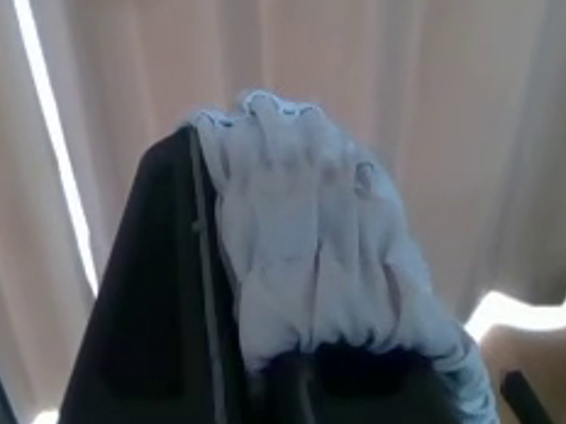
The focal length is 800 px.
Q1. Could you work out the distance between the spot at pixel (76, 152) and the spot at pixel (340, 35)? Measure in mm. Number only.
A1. 326

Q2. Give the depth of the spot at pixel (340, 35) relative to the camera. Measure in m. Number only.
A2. 0.900

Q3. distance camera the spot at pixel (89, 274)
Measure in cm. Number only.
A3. 100.8

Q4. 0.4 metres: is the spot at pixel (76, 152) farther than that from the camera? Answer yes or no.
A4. yes

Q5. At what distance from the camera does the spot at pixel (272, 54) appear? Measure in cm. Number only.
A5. 91.4

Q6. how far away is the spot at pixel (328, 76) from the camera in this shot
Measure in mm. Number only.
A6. 938

